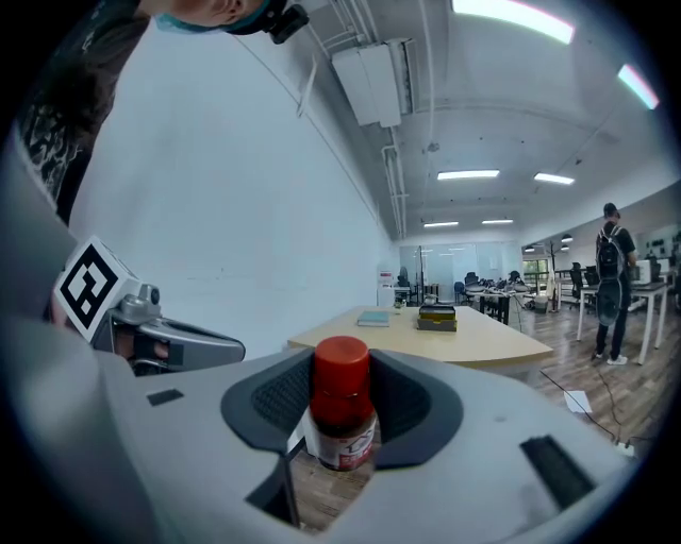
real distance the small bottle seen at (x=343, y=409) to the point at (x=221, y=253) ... 55 centimeters
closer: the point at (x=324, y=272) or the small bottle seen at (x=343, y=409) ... the small bottle seen at (x=343, y=409)
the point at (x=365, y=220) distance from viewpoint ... 234 centimeters
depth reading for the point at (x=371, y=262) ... 258 centimeters
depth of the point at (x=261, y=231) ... 61 centimeters
